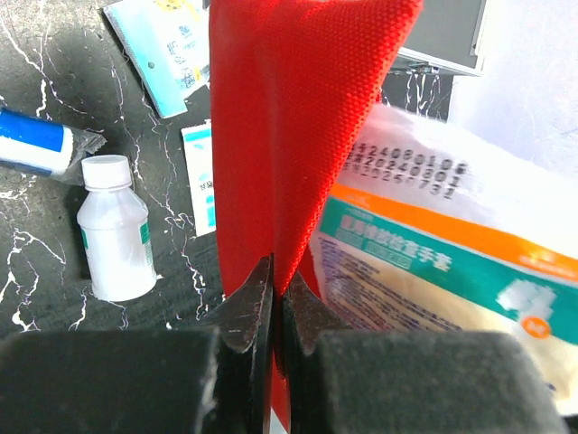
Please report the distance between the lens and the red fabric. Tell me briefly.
The camera is 108 millimetres from the red fabric.
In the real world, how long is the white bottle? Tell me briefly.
It measures roughly 103 millimetres.
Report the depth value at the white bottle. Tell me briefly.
The depth is 234 millimetres.
